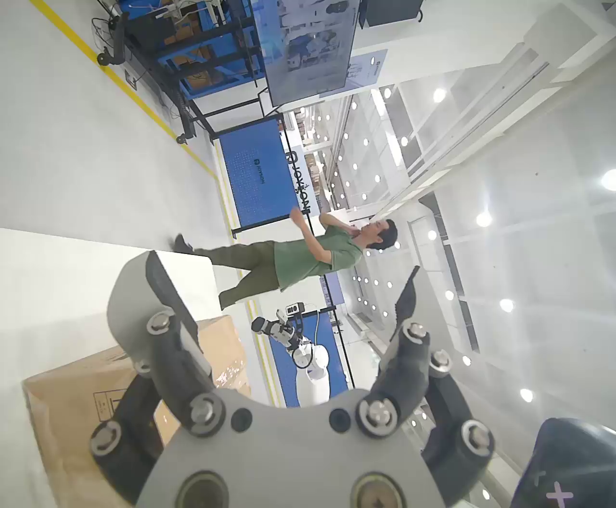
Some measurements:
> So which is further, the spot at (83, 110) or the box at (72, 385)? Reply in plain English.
Measured from the camera, the farther of the spot at (83, 110) and the box at (72, 385) is the spot at (83, 110).
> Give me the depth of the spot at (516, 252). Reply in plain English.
The depth at the spot at (516, 252) is 361 cm.
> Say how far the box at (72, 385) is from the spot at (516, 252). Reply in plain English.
Measured point to point, the box at (72, 385) and the spot at (516, 252) are 517 cm apart.
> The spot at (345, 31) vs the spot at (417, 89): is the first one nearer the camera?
yes
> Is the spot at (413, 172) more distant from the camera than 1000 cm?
no
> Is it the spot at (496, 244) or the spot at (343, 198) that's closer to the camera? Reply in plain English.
In the comparison between the spot at (496, 244) and the spot at (343, 198), the closer to the camera is the spot at (496, 244).
